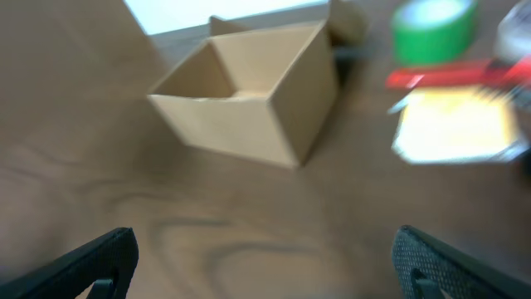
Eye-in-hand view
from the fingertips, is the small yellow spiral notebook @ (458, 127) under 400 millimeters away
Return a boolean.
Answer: true
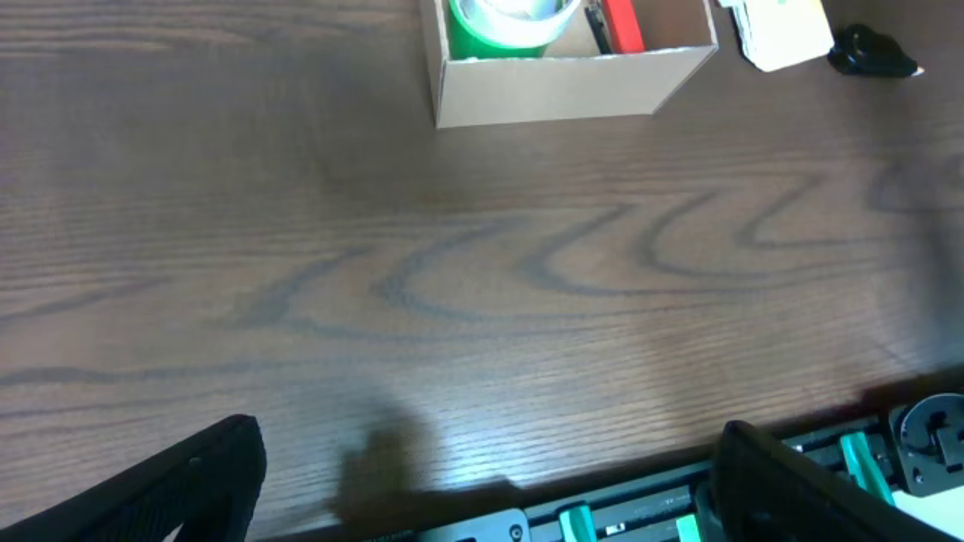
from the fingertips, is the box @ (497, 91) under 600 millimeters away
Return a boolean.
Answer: true
